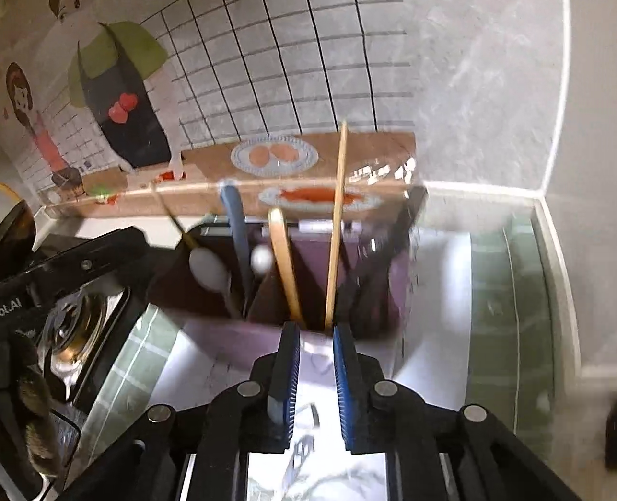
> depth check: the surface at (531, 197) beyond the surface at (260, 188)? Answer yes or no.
no
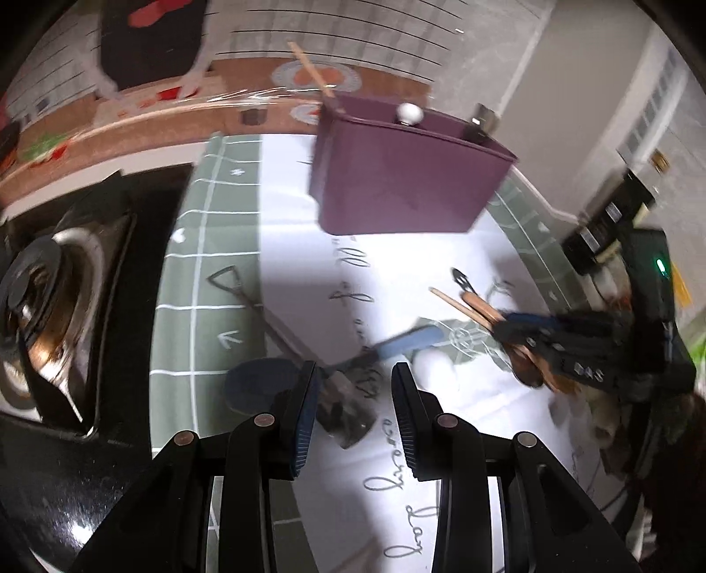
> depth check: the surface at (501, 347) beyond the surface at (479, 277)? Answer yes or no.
no
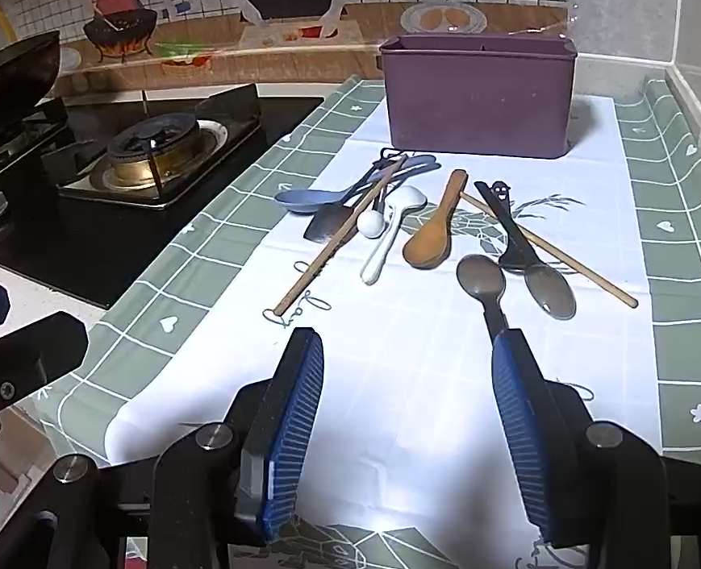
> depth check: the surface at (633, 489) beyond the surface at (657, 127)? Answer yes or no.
no
